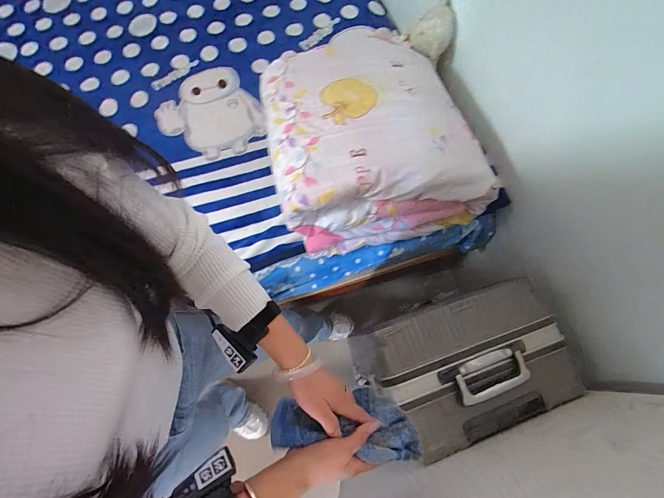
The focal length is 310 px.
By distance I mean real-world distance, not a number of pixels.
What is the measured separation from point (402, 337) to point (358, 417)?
0.909 ft

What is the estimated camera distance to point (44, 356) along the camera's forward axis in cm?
18.6

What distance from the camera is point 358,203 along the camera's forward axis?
2.294 feet

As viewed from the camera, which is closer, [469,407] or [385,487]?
[385,487]

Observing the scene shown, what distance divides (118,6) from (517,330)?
199.3 centimetres

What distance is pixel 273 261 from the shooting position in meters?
0.873

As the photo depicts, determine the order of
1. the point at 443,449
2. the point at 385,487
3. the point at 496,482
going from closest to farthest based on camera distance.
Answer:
the point at 496,482 → the point at 385,487 → the point at 443,449

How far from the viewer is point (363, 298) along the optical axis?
4.735 ft

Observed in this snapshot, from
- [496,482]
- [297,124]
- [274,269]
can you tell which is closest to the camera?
[496,482]

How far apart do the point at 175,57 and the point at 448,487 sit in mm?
1624

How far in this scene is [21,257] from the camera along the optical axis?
6.94 inches

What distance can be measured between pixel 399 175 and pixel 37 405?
2.035ft

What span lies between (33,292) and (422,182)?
0.626 m

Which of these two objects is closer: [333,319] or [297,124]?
[297,124]

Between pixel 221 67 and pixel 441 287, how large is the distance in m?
1.269

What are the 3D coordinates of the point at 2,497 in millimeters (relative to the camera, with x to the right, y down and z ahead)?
(-177, 134, 169)

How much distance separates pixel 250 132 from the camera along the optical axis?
3.597 feet

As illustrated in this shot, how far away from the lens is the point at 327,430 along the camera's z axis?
39.3cm

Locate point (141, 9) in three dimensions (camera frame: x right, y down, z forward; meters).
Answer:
(-0.843, -1.059, 1.424)

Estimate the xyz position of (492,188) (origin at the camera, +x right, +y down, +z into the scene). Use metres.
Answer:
(0.383, -0.144, 0.729)

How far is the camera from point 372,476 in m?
0.606

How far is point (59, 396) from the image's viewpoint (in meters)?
0.196

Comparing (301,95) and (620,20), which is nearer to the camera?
(301,95)
